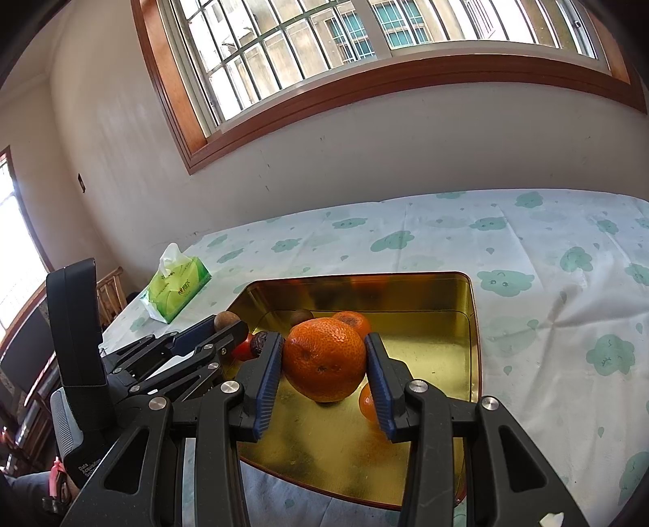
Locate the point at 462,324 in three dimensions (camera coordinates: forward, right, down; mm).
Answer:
(198, 125, 44)

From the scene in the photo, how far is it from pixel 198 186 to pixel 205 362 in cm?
90.5

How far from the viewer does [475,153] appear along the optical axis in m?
0.430

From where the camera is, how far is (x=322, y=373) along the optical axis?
99mm

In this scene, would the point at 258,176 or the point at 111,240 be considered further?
the point at 111,240

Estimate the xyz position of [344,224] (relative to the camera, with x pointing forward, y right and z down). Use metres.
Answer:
(0.451, 0.037, -0.094)

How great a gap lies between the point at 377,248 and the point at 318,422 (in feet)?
0.820

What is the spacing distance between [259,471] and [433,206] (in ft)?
1.464

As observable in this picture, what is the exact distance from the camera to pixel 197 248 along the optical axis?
67.4 centimetres

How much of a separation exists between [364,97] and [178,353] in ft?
1.904

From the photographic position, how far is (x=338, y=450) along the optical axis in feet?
0.489

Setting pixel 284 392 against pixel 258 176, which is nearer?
pixel 284 392

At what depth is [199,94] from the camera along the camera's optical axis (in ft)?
2.295

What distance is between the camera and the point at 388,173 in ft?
1.815

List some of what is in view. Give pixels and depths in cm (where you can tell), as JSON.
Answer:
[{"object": "large orange", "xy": [325, 359], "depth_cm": 9.9}, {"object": "green tissue pack", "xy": [177, 288], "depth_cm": 39.1}, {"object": "gold metal tray", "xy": [473, 324]}]

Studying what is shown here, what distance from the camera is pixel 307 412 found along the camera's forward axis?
18.4 centimetres

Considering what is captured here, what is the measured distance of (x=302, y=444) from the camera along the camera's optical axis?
0.161 meters
